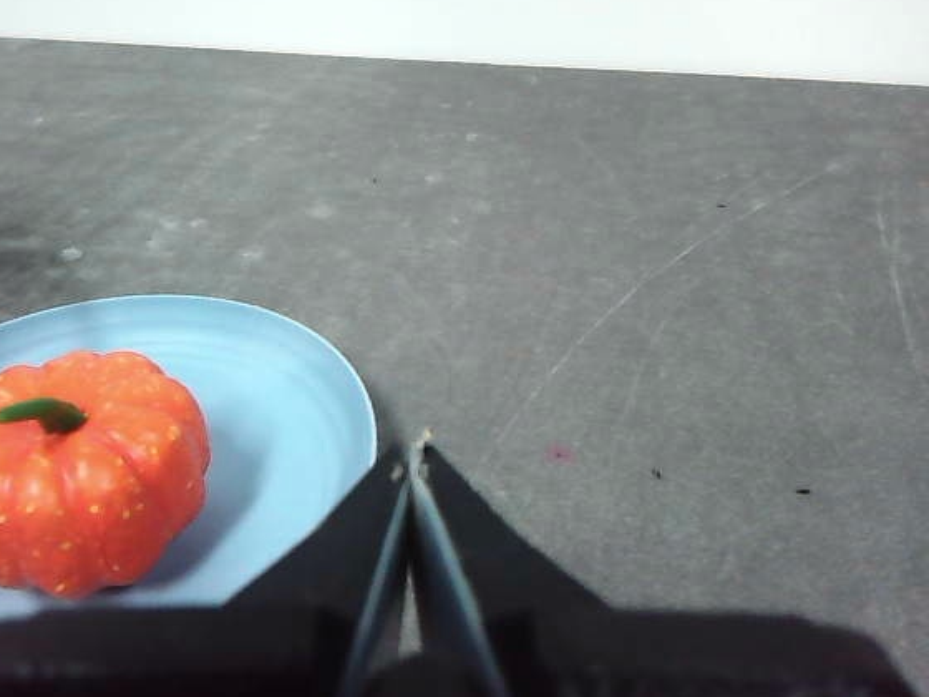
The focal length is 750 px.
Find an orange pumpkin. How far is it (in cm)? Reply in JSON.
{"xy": [68, 468], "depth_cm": 21.7}
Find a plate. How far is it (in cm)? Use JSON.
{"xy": [286, 404], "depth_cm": 31.3}
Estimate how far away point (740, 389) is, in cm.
32.6
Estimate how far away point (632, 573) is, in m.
0.250
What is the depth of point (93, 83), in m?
0.677
